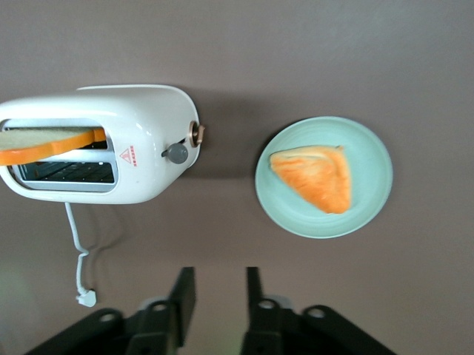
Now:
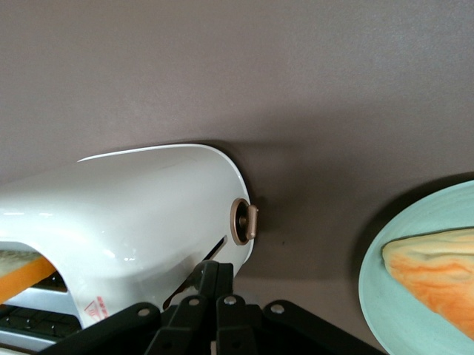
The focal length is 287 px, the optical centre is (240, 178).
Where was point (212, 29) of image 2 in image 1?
[184, 16]
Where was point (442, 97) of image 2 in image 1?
[302, 76]
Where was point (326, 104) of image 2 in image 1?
[246, 72]
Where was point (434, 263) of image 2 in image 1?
[290, 160]
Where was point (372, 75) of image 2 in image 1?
[271, 60]
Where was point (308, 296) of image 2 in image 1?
[228, 189]
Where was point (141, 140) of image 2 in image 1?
[126, 80]
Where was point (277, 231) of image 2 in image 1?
[213, 147]
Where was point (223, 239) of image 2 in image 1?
[185, 138]
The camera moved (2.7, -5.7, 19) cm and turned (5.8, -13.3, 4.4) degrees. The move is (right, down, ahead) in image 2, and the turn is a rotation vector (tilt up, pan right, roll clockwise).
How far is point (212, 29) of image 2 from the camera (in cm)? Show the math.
In image 1: (184, 16)
Lens distortion: small
Without the rotation = (184, 16) rotated by (-5.8, 13.3, -4.4) degrees = (242, 57)
Shift in x = 242 - 212 = 30 px
Pixels from centre = 242 - 240 = 2 px
Depth = (focal length × move right - pixels from centre × move ahead) / shift = (287 × 2.7 - 2 × 19) / 30 = (774.9 - 38) / 30 = 736.9 / 30 = 24.6 cm
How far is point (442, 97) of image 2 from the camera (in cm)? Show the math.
In image 1: (302, 76)
Lens distortion: small
Without the rotation = (302, 76) rotated by (-5.8, 13.3, -4.4) degrees = (366, 94)
Shift in x = 366 - 442 = -76 px
Pixels from centre = 366 - 240 = 126 px
Depth = (focal length × move right - pixels from centre × move ahead) / shift = (287 × 2.7 - 126 × 19) / (-76) = (774.9 - 2394) / (-76) = -1619.1 / (-76) = 21.3 cm
